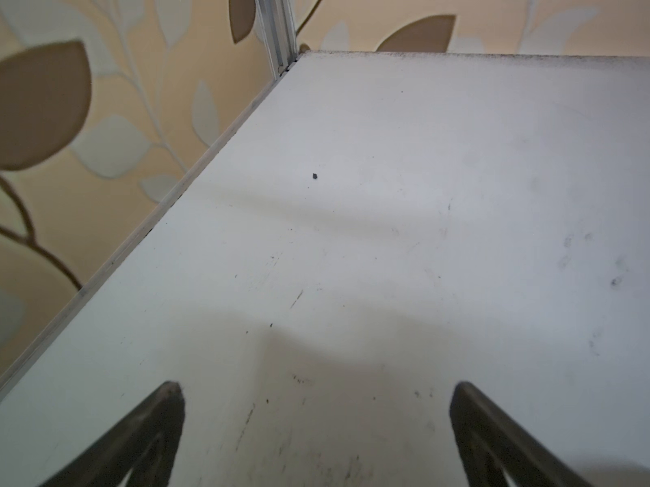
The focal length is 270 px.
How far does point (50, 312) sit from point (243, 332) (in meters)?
0.20

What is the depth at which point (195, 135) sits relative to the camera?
1.089 ft

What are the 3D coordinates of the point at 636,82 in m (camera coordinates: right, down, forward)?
(0.294, -0.143, 0.264)

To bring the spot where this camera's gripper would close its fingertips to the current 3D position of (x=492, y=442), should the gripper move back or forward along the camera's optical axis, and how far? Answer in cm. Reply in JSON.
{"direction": "back", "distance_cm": 1.9}

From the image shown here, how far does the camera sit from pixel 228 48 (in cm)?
35.0

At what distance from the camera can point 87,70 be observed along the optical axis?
21.9cm

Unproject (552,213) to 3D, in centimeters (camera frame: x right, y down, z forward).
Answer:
(15.4, -1.9, 18.9)

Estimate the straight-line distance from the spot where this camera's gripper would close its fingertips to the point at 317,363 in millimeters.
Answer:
57

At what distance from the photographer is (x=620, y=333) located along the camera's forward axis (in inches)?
5.62

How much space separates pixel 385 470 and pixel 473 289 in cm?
10.1

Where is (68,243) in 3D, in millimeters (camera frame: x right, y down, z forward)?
(-226, 0, 232)

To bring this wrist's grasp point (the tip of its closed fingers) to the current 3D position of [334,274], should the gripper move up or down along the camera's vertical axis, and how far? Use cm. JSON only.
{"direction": "up", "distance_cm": 3.1}

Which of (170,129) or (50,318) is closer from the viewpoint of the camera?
(50,318)

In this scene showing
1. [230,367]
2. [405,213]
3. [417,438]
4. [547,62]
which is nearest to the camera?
[417,438]

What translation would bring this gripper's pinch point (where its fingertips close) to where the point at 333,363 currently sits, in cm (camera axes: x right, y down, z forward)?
(0.8, 1.1, 5.5)

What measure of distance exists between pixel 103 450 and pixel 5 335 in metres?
0.25

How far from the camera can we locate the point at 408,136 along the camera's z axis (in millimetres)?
255

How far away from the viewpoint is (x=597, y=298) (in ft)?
0.50

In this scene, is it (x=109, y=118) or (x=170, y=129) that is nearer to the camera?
(x=109, y=118)

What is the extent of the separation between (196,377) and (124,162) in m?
0.22

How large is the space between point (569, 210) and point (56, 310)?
0.41 metres

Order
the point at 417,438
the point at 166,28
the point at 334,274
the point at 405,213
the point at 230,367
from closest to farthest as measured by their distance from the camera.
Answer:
1. the point at 417,438
2. the point at 230,367
3. the point at 334,274
4. the point at 405,213
5. the point at 166,28

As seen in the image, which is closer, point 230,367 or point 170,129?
point 230,367

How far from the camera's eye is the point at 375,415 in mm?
134

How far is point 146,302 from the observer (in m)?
0.18

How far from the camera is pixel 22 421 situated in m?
0.15

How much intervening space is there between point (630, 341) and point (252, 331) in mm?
199
